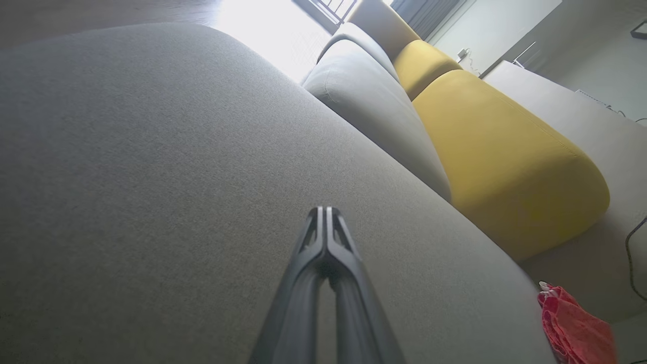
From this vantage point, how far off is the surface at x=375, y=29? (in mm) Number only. 2485
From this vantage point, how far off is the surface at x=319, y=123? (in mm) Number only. 379
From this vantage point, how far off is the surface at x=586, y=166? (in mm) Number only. 647
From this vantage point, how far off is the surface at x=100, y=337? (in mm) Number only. 118
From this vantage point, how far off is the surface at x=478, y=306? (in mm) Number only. 328
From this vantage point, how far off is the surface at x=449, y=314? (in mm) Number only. 280
